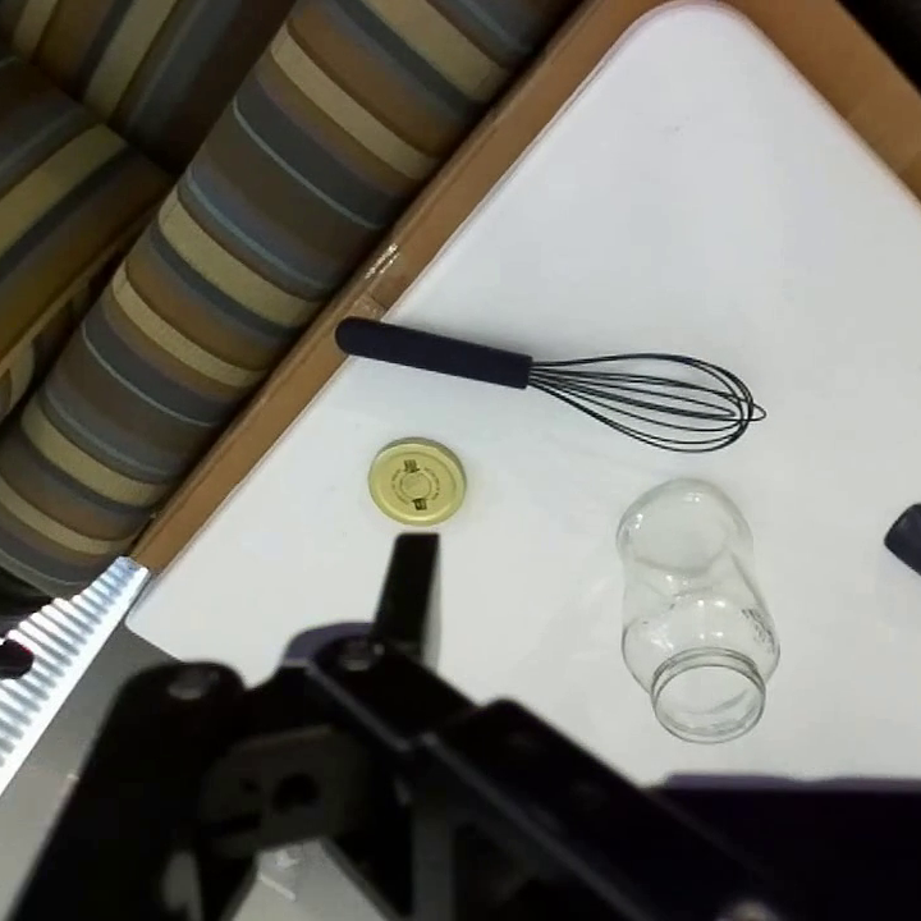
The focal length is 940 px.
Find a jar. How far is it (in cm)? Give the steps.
Location: (705, 628)
Edge pixels: (622, 631), (761, 594)
Span in the image = sqrt((761 - 622)^2 + (631 - 594)^2) = 144 px
Actual span: about 8.3 cm
Depth = focal length * actual span / span in the image = 940 * 8.3 / 144 = 54.2 cm
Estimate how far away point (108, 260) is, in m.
0.710
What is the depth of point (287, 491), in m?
0.662
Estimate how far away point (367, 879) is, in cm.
10.9
